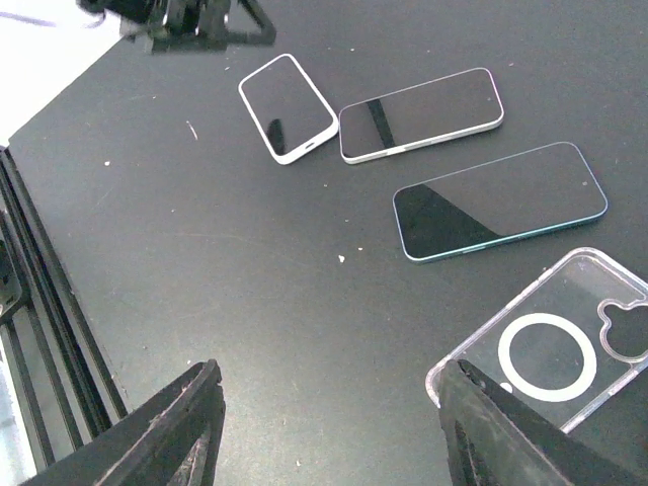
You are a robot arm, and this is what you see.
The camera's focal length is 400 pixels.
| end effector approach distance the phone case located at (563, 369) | 12.3 centimeters |
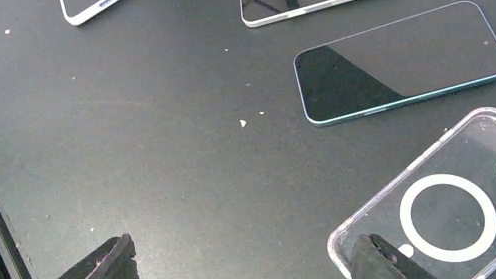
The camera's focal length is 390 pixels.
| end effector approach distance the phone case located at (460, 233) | 12.3 centimeters |
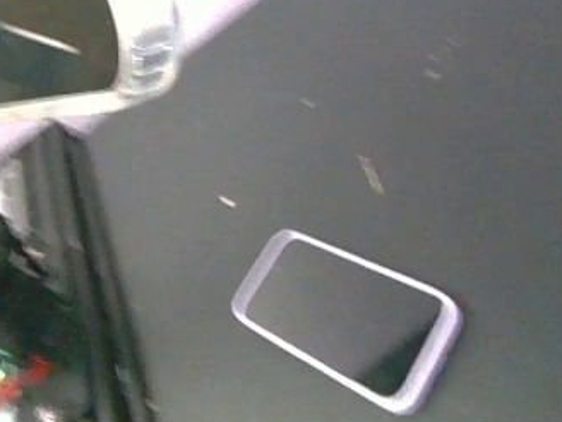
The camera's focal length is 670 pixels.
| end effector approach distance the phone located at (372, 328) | 26.4 centimeters |
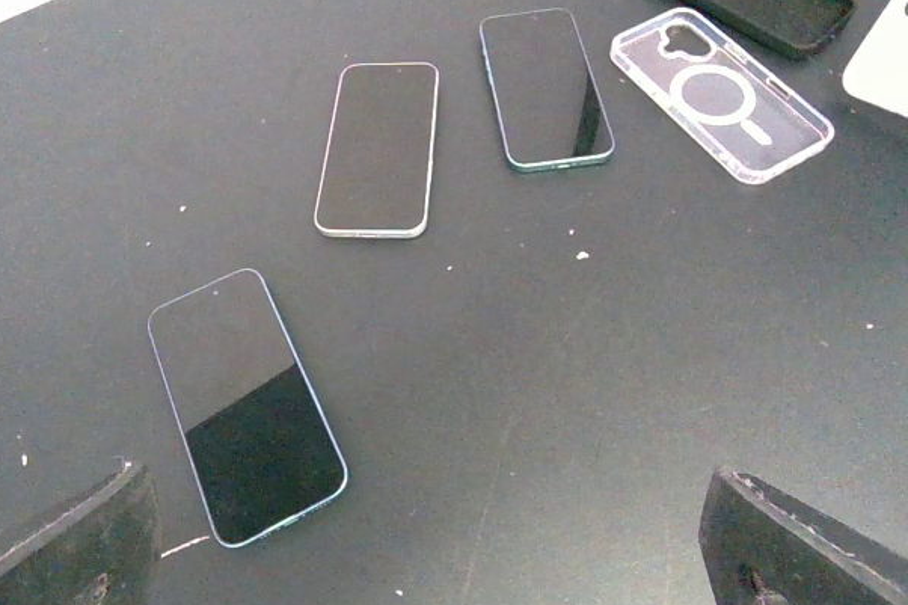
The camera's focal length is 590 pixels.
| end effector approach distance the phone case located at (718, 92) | 36.2 centimeters |
